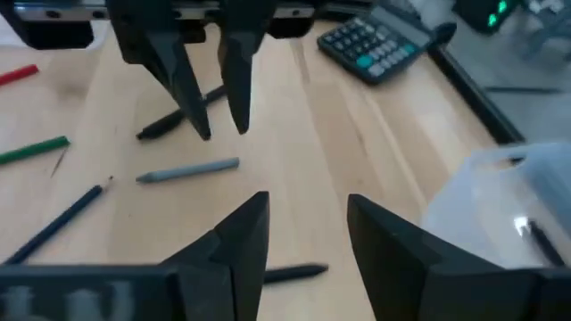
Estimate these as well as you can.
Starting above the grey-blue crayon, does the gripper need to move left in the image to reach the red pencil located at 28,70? yes
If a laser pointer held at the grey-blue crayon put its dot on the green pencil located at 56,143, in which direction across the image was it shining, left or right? left
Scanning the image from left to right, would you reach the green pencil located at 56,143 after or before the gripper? before
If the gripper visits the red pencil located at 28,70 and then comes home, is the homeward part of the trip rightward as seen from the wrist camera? yes
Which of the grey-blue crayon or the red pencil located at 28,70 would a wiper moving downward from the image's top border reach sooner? the red pencil
